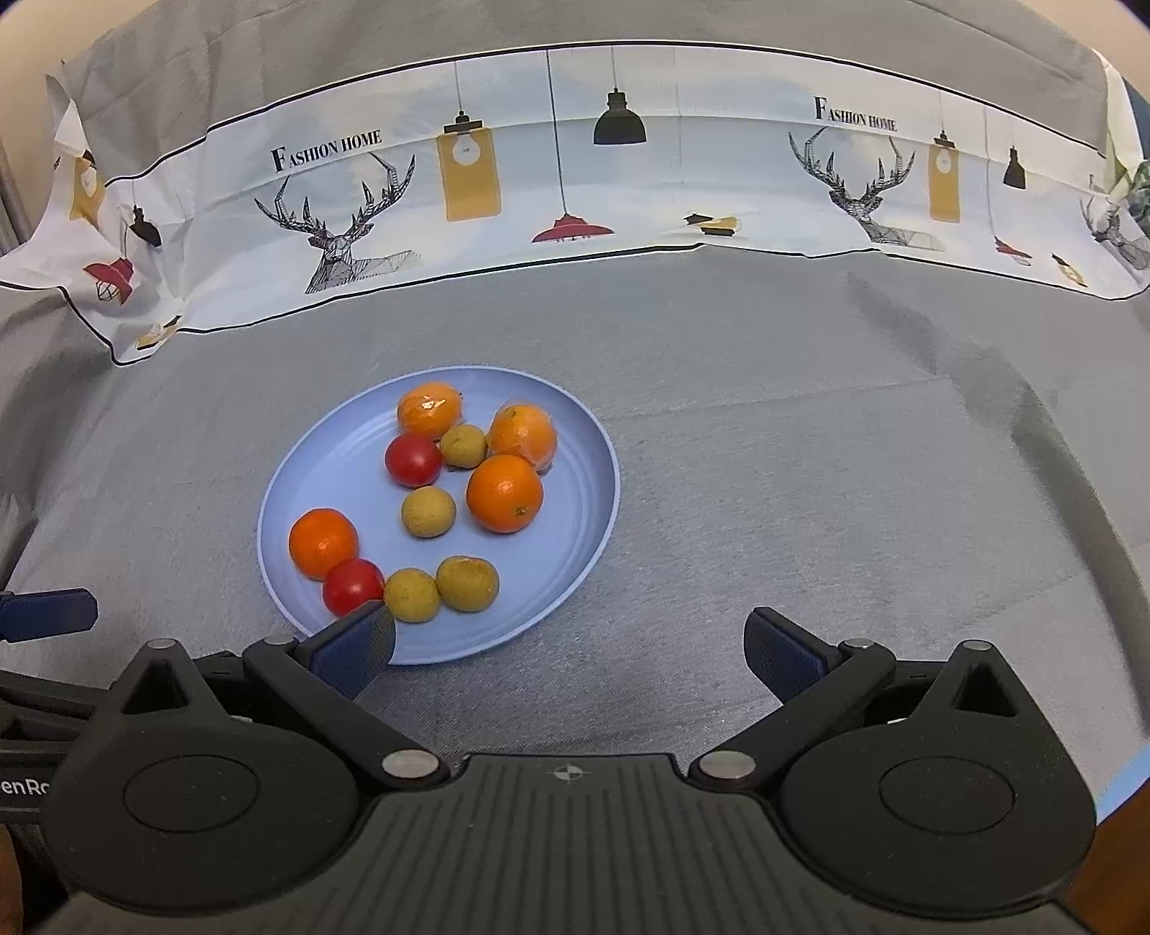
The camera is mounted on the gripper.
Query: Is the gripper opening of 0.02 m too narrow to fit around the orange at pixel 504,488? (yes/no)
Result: Yes.
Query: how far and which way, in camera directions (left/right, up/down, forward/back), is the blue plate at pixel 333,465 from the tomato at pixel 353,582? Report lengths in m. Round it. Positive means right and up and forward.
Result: (-0.04, +0.06, +0.07)
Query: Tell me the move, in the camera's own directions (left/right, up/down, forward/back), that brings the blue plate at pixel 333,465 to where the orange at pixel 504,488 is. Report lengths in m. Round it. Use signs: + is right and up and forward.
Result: (+0.12, -0.01, -0.05)
